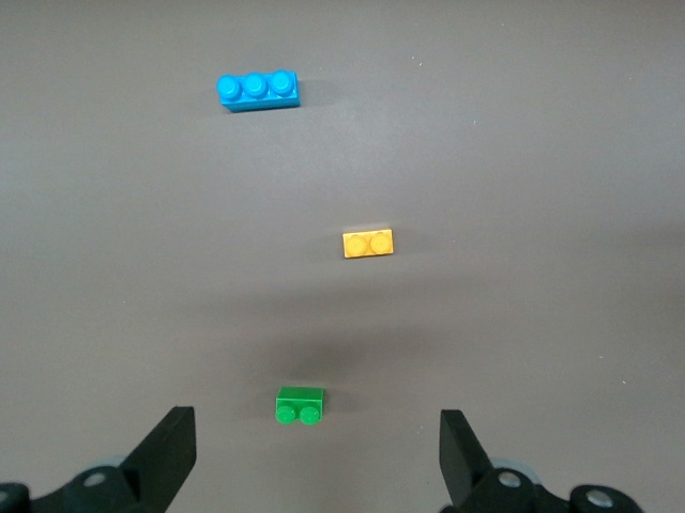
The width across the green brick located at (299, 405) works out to 4.4 cm.
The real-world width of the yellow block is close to 3.3 cm.
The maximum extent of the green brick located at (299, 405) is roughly 6.5 cm.
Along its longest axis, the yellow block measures 6.4 cm.
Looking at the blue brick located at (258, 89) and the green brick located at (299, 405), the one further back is the green brick.
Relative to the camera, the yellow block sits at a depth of 52.8 cm.
